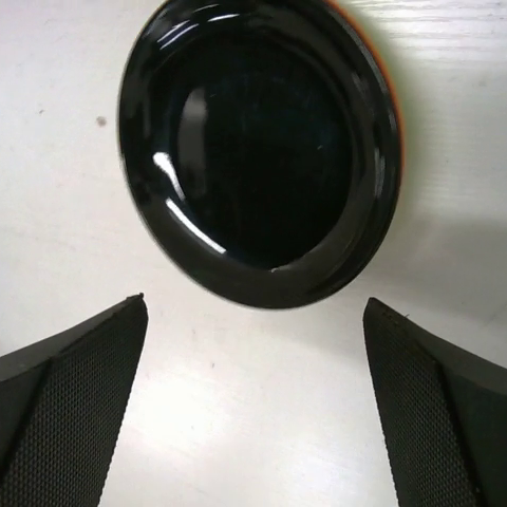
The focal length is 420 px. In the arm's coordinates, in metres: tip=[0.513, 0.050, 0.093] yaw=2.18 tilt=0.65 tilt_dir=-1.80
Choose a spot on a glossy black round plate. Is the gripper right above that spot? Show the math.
Glossy black round plate: pixel (261, 127)
Going straight down, the gripper lands at: (313, 251)
Error right in the image ≈ -0.030 m
Error up in the image ≈ 0.055 m
Image right, in the arm's axes = (cos(yaw), sin(yaw)) = (cos(2.18), sin(2.18)) = (-0.572, 0.820)
Image up, in the arm's axes = (-sin(yaw), cos(yaw)) = (-0.820, -0.572)
Move = error right × image right + error up × image up = -0.030 × (-0.572, 0.820) + 0.055 × (-0.820, -0.572) = (-0.028, -0.056) m
Goal = tip + move = (0.513, 0.050) + (-0.028, -0.056) = (0.485, -0.006) m
Length of the move = √((-0.028)² + (-0.056)²) = 0.063 m
Lined up (within 0.02 m)? 0.063 ≥ 0.02, so no
